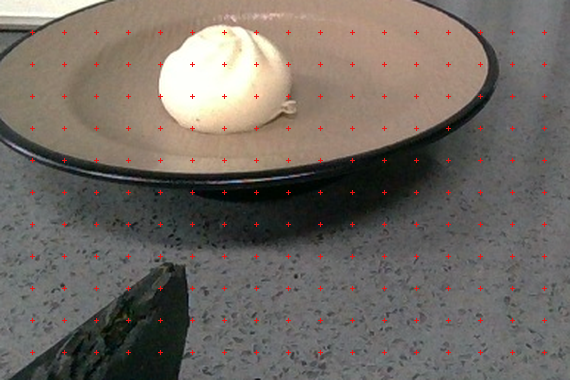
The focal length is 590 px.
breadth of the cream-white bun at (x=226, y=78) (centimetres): 5.7
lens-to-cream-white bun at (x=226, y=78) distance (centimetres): 23.5
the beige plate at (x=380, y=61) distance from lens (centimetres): 30.9
